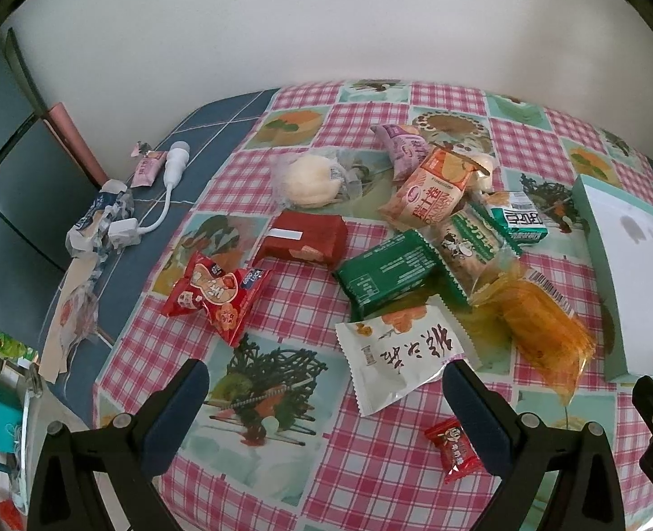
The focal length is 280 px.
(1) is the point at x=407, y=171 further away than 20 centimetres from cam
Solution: yes
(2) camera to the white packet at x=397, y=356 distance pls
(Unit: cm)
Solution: about 16.2 centimetres
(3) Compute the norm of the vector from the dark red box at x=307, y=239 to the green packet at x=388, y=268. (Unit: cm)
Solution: about 7.1 centimetres
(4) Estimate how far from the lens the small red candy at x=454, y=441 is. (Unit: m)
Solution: about 0.130 metres
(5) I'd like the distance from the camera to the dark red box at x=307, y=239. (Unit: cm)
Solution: about 22.5 centimetres
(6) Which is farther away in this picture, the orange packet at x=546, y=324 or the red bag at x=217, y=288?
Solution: the red bag
